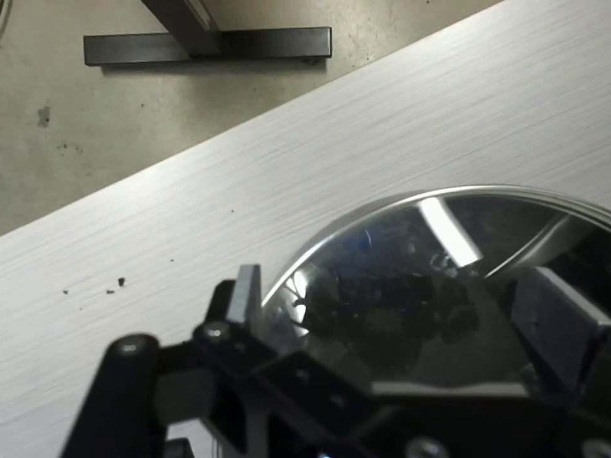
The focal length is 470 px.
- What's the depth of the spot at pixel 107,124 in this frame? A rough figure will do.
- About 125 centimetres.
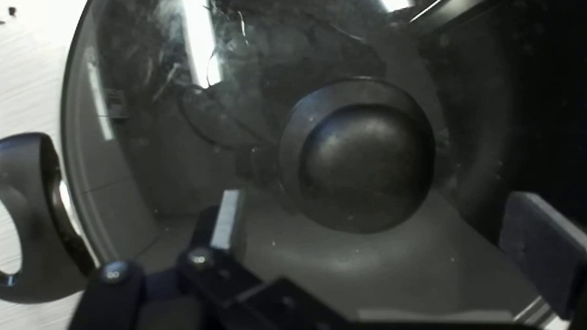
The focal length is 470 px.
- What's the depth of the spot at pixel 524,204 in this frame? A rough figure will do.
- About 15 centimetres.
